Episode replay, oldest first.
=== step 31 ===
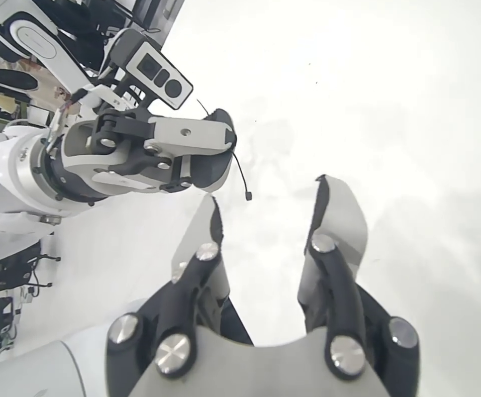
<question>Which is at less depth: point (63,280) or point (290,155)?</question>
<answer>point (290,155)</answer>
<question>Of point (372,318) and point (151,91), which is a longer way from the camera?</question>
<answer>point (151,91)</answer>
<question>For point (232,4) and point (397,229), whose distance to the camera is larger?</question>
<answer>point (232,4)</answer>
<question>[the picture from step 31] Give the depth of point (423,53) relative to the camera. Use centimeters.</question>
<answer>16.6 centimeters</answer>
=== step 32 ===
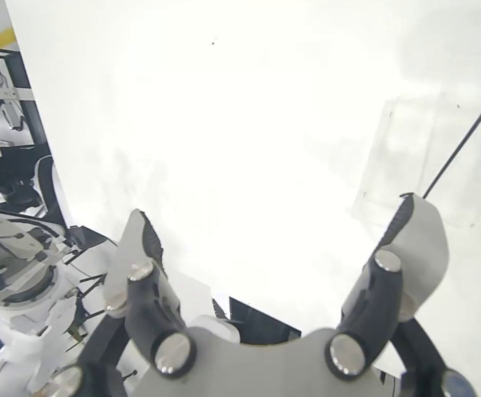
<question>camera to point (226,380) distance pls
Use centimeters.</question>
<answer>5.6 centimeters</answer>
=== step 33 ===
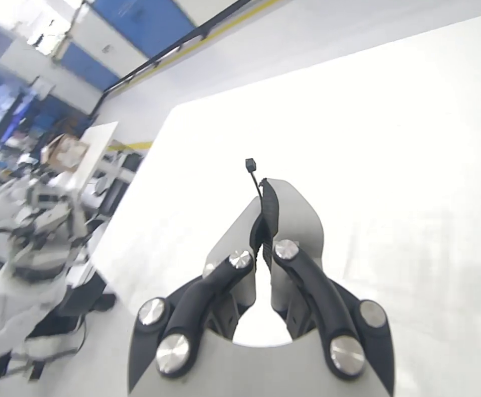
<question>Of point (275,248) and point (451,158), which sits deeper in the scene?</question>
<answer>point (451,158)</answer>
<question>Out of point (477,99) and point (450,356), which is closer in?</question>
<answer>point (450,356)</answer>
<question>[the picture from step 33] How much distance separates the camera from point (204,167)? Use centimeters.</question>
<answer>55.6 centimeters</answer>
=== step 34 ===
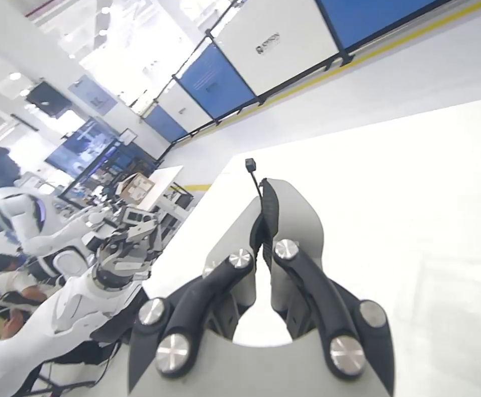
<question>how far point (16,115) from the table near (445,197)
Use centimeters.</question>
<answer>577.7 centimeters</answer>
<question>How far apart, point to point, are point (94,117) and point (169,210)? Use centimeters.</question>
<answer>283.7 centimeters</answer>
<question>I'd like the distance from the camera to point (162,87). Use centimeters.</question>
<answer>463.6 centimeters</answer>
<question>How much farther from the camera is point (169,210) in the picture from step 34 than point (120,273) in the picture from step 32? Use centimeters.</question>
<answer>235.0 centimeters</answer>
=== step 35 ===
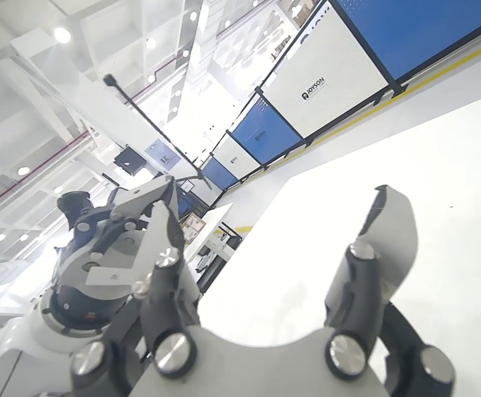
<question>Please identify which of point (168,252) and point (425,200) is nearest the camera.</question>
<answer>point (168,252)</answer>
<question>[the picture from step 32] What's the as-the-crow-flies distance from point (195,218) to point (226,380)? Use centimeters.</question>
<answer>33.6 centimeters</answer>
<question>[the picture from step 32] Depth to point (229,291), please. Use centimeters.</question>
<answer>38.7 centimeters</answer>
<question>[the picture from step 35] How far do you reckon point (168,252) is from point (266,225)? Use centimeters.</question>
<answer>56.4 centimeters</answer>
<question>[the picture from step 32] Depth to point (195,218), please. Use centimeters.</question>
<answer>38.5 centimeters</answer>
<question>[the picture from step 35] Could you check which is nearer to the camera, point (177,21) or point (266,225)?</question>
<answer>point (266,225)</answer>
